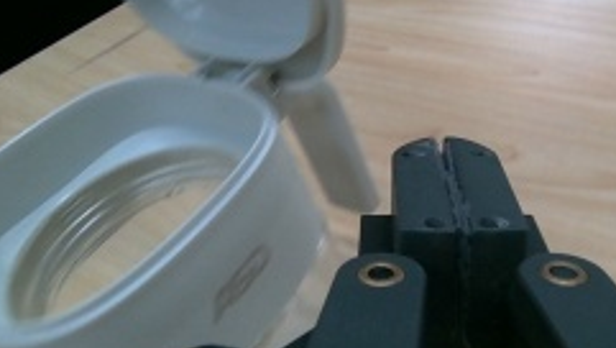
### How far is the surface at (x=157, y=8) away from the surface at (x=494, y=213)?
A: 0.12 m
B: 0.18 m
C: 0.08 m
A

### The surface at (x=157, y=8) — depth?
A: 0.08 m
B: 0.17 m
B

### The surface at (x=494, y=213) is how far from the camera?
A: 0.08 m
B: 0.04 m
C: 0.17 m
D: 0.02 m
A

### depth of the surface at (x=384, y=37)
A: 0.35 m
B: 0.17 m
A

